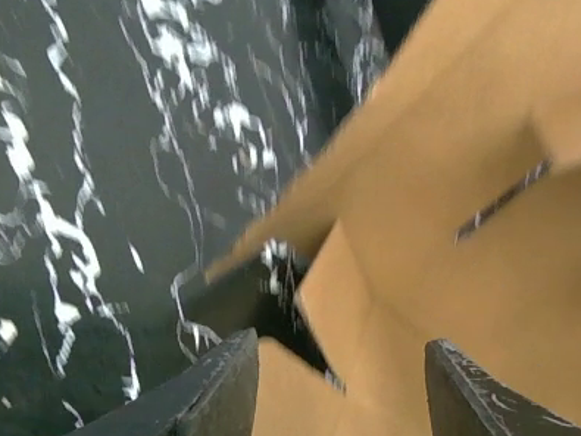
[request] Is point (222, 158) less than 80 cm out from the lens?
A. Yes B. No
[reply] A
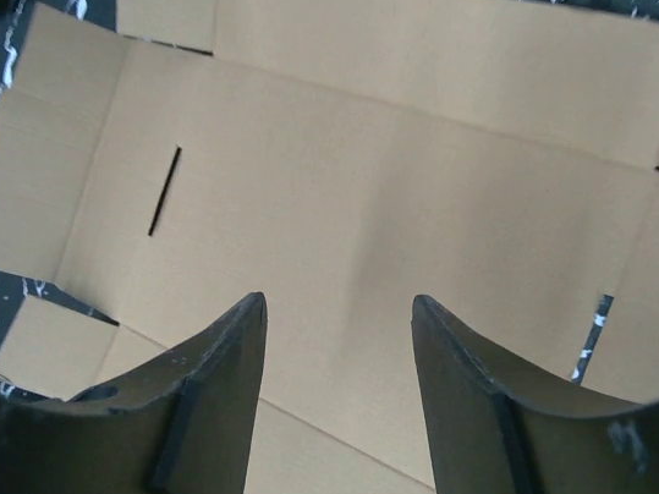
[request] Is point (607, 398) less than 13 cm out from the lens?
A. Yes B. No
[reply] A
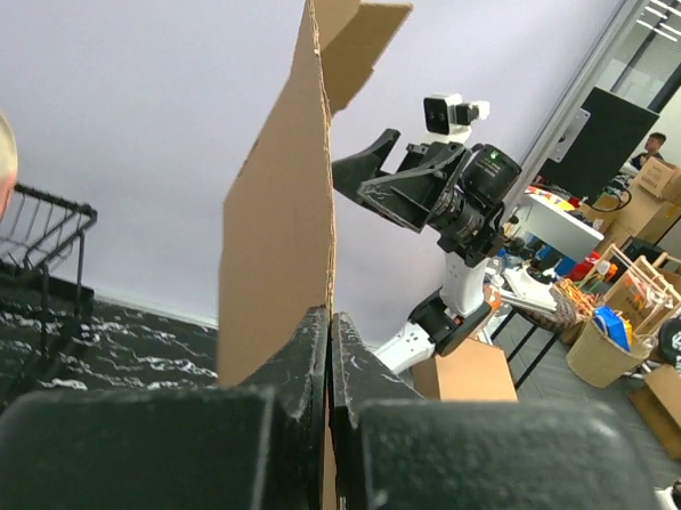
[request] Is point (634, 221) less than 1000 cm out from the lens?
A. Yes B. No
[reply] A
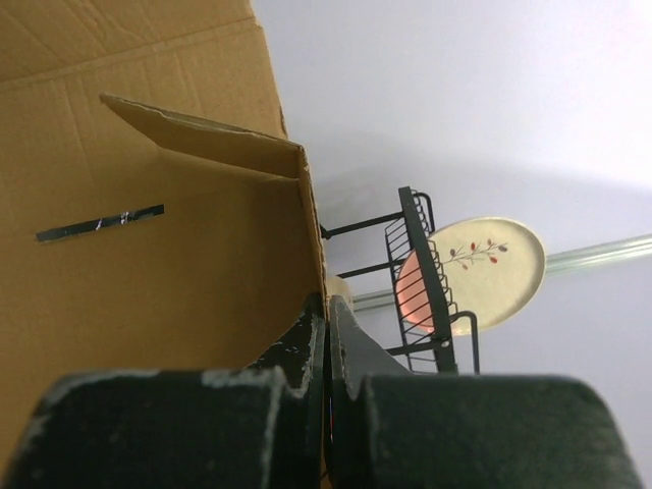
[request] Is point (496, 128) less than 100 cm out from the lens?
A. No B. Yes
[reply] B
